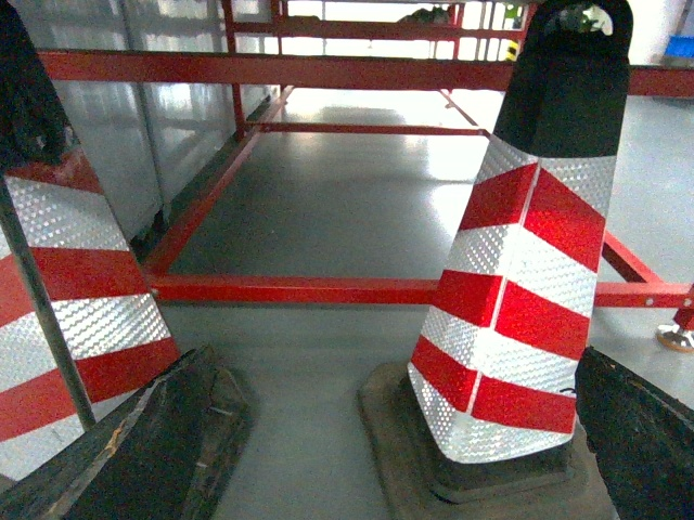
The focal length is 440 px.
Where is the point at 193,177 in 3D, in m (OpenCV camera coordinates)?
(-0.571, -0.327, 1.530)

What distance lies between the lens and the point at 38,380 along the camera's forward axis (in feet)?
1.492

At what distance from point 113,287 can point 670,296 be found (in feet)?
3.264

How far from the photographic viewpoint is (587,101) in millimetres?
419

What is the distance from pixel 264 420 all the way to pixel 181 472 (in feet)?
2.367

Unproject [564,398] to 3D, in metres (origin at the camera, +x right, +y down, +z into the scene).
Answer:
(0.274, 0.170, 0.579)

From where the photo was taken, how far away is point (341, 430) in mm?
745

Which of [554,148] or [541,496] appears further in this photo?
[541,496]

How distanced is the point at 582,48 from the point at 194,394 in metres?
0.469

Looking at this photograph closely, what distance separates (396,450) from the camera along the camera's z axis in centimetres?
69.2

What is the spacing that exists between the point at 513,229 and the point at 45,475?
46.2cm

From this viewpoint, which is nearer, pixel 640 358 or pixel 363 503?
pixel 363 503

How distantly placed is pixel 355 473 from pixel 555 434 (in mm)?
300

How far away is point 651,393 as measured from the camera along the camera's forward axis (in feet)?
0.261

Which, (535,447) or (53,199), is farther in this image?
(535,447)

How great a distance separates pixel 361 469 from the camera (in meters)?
0.683

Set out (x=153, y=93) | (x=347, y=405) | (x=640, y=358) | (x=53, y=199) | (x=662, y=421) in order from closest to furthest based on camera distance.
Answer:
(x=662, y=421), (x=53, y=199), (x=347, y=405), (x=640, y=358), (x=153, y=93)

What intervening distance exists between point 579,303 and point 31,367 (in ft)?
1.981

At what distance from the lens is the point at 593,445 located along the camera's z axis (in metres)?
0.094

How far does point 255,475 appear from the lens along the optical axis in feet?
2.208

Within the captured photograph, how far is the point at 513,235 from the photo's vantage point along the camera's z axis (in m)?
0.469

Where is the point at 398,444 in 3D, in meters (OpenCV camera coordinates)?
(0.066, 0.280, 0.701)

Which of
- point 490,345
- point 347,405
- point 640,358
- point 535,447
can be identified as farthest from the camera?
point 640,358
